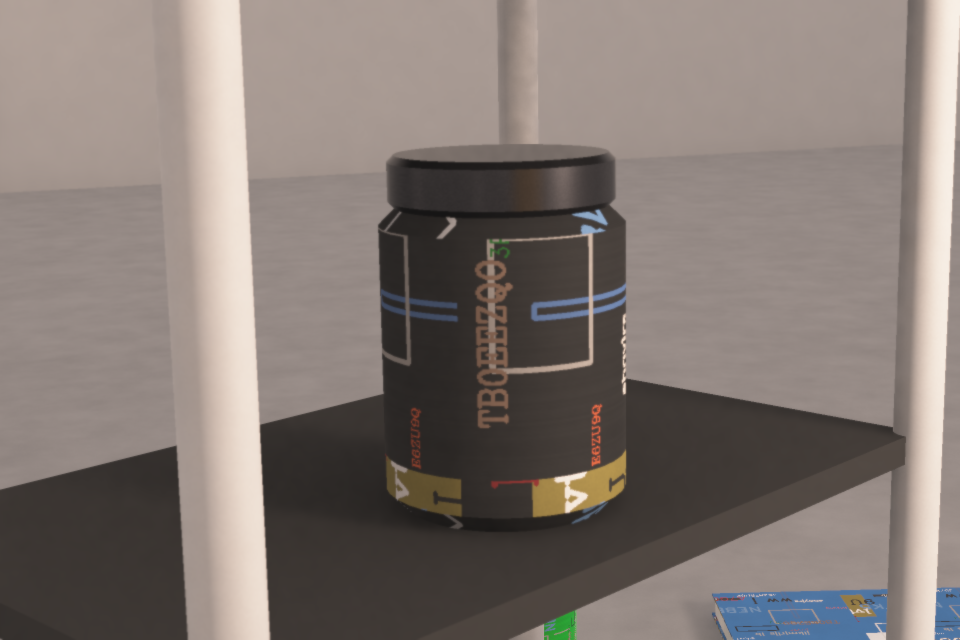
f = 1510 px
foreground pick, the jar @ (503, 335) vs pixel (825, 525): the jar @ (503, 335)
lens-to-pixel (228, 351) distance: 287 millimeters
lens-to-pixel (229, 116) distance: 281 millimeters
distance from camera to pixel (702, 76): 3719 millimeters
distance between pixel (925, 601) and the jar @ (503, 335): 207 millimeters
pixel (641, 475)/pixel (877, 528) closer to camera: pixel (641, 475)
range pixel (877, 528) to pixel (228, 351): 754 millimeters
